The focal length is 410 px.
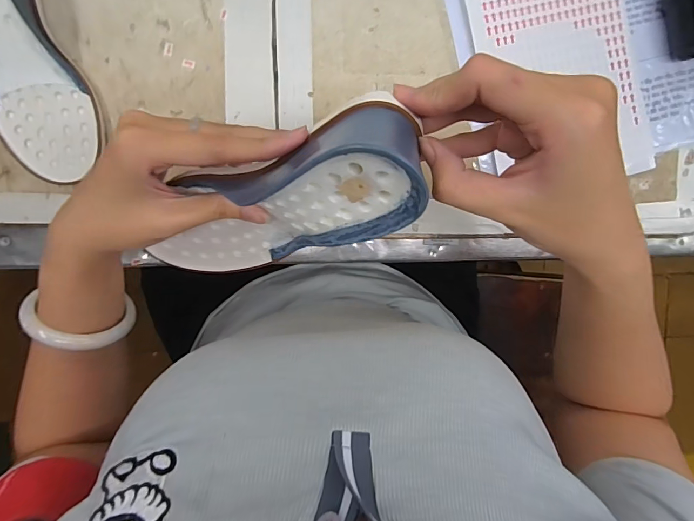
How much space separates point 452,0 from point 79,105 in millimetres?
354

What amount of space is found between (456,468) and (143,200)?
21.9 centimetres

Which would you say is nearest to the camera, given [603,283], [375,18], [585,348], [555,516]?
[555,516]

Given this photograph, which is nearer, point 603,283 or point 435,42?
point 603,283

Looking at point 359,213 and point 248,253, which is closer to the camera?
point 359,213

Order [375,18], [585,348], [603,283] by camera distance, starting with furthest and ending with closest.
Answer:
[375,18], [585,348], [603,283]

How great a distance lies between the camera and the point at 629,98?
0.374 meters

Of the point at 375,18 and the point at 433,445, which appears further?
the point at 375,18

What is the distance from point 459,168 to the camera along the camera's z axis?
19.5 cm

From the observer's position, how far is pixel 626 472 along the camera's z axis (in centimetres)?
27.1

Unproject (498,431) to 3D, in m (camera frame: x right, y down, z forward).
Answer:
(0.080, 0.089, 0.221)

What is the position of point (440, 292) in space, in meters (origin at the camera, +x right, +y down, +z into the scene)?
(0.138, 0.045, 0.604)

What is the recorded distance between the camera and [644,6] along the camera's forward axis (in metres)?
0.368

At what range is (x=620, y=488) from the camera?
0.262m

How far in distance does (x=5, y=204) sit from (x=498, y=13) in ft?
1.612

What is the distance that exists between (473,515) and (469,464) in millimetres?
21

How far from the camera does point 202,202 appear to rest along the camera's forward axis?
0.251m

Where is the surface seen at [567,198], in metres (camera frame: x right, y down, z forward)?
(0.100, -0.029, 0.182)

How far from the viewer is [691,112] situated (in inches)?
15.16

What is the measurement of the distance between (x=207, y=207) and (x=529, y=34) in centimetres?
33.2

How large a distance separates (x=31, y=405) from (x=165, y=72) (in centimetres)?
29.8

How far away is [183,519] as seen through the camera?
0.613 ft

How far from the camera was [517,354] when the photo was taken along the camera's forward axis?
0.651m
